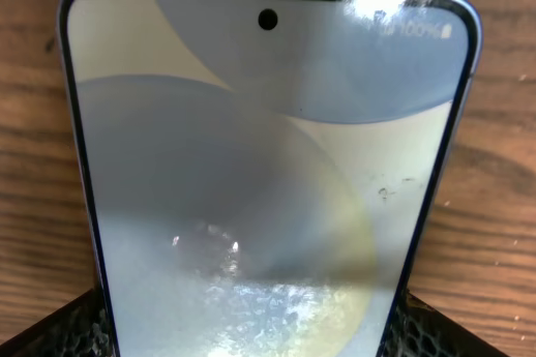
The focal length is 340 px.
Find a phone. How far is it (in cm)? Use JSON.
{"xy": [267, 109], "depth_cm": 6.5}
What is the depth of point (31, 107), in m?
0.073
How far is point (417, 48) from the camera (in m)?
0.061
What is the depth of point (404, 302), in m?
0.084
